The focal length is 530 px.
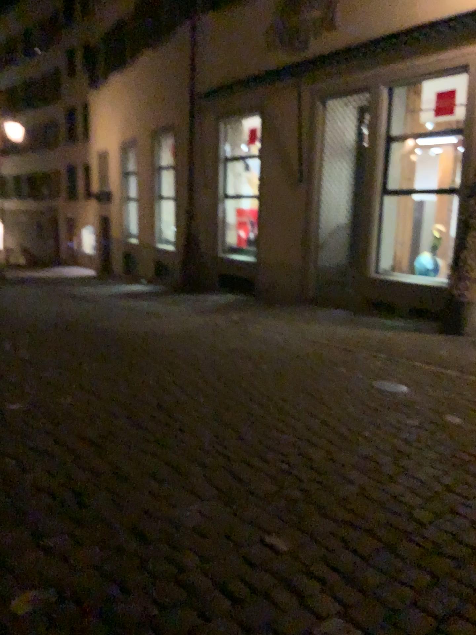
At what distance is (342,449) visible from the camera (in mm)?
3410

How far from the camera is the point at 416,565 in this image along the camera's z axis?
7.27ft

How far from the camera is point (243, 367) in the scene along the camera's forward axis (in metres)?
4.89

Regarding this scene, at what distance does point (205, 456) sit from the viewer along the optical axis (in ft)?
10.4

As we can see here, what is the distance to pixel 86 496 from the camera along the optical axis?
2.61 m

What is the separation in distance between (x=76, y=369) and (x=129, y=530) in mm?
2398

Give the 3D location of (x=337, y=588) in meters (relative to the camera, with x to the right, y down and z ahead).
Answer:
(0.38, 1.06, 2.04)

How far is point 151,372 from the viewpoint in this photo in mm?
4617

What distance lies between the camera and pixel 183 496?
266cm

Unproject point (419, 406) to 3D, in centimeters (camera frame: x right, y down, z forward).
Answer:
(148, 78, 432)

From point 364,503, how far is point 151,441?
4.40 feet

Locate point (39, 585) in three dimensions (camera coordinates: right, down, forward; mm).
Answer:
(-741, 1032, 2000)

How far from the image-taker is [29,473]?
2834 millimetres

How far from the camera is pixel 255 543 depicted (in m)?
2.30

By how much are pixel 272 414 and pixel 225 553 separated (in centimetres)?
180

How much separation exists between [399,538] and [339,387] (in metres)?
2.23

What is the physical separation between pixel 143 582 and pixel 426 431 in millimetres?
2529
